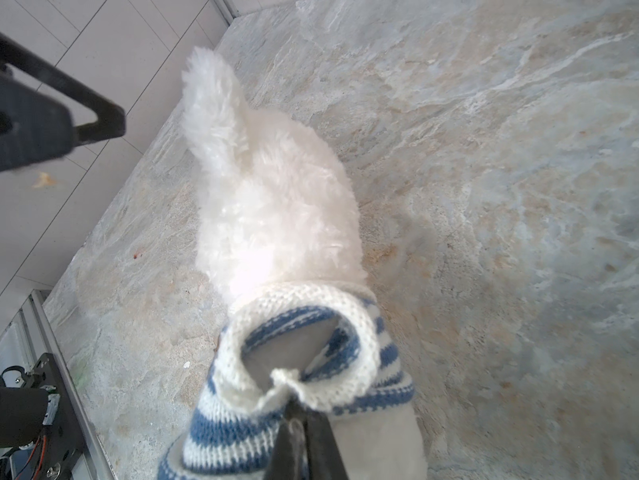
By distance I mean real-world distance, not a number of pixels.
Point (118, 67) lies at a distance from point (544, 107) of about 0.706 m.
The distance from point (447, 137) to point (248, 243) is 0.231 m.
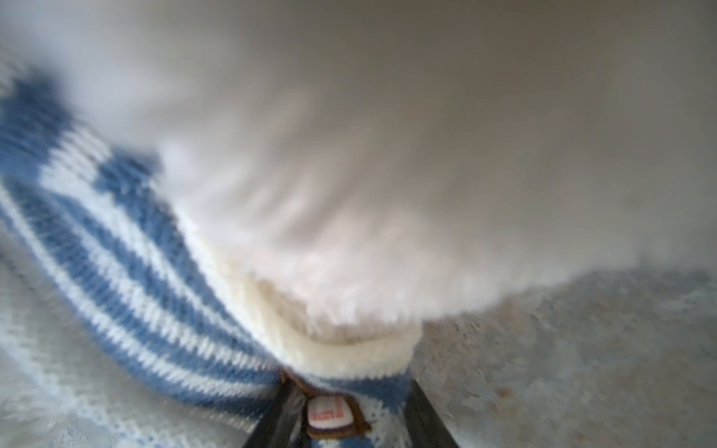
Point (532, 359) lies at a distance from point (621, 389) of about 0.027 m.
The distance from point (433, 386) to point (486, 411) is 0.022 m.
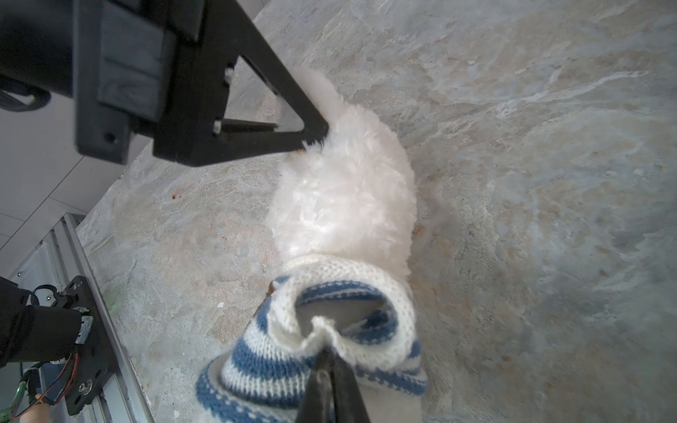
Point (186, 273) lies at a distance from point (385, 105) of about 0.342 m.
The distance from point (161, 83) to point (310, 169) is 0.079 m.
